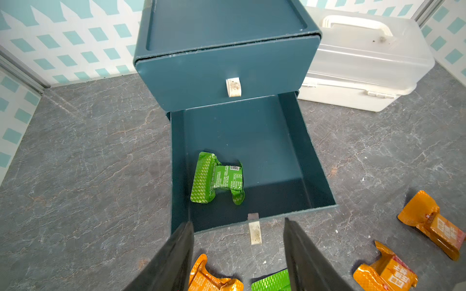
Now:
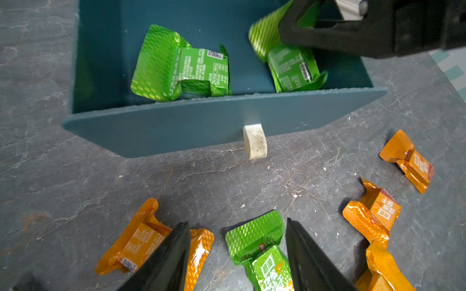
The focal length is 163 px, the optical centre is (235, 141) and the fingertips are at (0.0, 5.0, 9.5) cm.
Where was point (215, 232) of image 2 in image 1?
[244, 282]
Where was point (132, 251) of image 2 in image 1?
[193, 290]
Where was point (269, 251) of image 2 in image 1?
out of view
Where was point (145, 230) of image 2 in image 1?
[200, 277]
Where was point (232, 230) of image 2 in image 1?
[256, 282]
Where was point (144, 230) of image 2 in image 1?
[199, 277]
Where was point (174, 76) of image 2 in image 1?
[211, 186]
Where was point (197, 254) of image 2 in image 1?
out of view
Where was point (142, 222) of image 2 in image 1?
[198, 271]
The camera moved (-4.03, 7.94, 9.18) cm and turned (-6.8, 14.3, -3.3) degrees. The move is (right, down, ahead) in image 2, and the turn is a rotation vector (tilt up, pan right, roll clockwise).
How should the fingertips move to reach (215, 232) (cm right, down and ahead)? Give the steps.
Match in image 1: (244, 282)
Lens distortion: small, but non-square pixels can throw off triangulation
Depth by eye ≈ 17.8 cm
Right of the camera ≈ -2.2 cm
Down from the camera ≈ 9.4 cm
Offset = (right, down, depth) - fingertips = (-2.2, 9.4, 17.8) - (0.0, 5.0, 9.5) = (-2.2, 4.4, 8.3) cm
Between the fingers? no
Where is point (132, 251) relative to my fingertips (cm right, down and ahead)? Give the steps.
Match in image 1: (193, 290)
Lens distortion: small, but non-square pixels can throw off triangulation
Depth by eye ≈ 14.3 cm
Right of the camera ≈ -9.0 cm
Down from the camera ≈ 9.1 cm
Offset = (right, down, depth) - fingertips = (-9.0, 9.1, 14.3) - (0.0, 5.0, 9.5) = (-9.0, 4.1, 4.8) cm
Between the fingers? no
